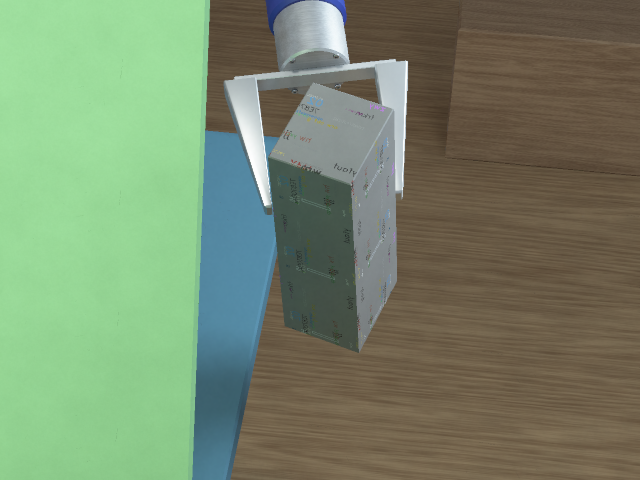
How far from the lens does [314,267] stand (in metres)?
1.471

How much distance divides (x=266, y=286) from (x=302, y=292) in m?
0.197

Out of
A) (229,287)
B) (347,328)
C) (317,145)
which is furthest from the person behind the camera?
(229,287)

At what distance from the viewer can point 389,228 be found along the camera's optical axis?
150.2cm

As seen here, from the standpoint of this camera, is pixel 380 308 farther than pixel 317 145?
Yes

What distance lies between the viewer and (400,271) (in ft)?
10.839

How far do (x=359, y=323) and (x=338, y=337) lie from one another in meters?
0.030

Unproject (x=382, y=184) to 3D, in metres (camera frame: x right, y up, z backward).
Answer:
(0.045, 0.040, -1.443)

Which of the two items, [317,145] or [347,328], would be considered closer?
[317,145]

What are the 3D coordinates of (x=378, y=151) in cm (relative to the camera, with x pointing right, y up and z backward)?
(4.1, 6.2, -140.5)

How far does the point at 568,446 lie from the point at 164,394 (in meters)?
1.918

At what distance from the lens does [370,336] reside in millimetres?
3128

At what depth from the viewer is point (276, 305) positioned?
10.464 ft

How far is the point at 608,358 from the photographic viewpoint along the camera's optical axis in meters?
3.116

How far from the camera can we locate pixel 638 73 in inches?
139.42

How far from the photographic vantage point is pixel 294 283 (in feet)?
4.924

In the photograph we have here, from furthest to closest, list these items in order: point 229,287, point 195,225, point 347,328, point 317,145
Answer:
point 229,287
point 347,328
point 317,145
point 195,225

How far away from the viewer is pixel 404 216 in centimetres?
346.4

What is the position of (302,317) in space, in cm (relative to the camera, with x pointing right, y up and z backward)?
(-1.3, -5.9, -153.5)

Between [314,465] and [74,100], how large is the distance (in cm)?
190.0

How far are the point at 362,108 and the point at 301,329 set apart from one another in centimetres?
21.9

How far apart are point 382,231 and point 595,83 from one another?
2.135 m

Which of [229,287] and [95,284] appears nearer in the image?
[95,284]
